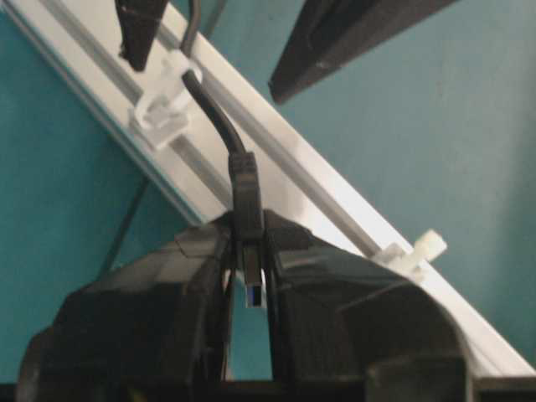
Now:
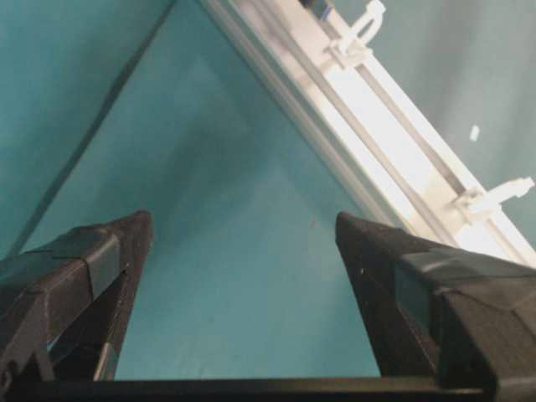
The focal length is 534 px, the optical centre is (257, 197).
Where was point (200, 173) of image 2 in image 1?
out of view
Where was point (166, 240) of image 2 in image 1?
out of view
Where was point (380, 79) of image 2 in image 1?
[445, 294]
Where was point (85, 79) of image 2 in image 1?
out of view
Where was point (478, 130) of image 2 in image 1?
out of view
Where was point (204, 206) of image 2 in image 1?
out of view
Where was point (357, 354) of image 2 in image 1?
out of view
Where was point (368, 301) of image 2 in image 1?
on the gripper
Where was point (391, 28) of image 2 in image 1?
[445, 162]
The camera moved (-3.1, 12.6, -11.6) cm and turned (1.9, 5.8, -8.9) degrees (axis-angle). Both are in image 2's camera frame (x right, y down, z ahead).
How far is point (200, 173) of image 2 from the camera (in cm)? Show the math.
Same point in image 1: out of view, so can't triangulate
Depth ≈ 30.4 cm
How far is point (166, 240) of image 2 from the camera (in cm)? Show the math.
Same point in image 1: out of view, so can't triangulate
Depth ≈ 28.4 cm
